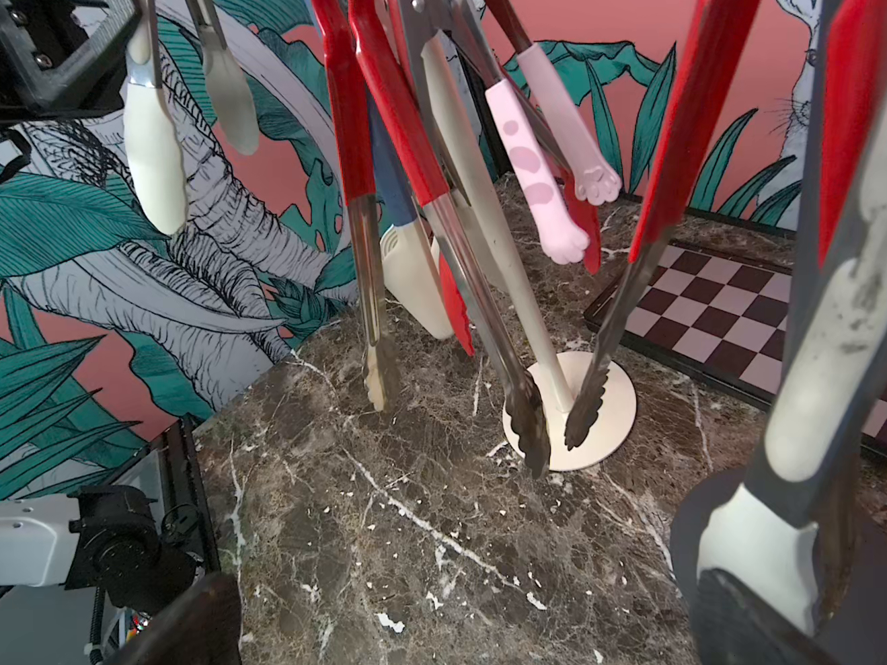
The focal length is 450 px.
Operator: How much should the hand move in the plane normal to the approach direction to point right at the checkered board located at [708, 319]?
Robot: right: 24.7 centimetres, down: 10.1 centimetres
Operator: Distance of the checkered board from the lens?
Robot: about 45.2 centimetres
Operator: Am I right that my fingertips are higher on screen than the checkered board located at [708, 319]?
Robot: no
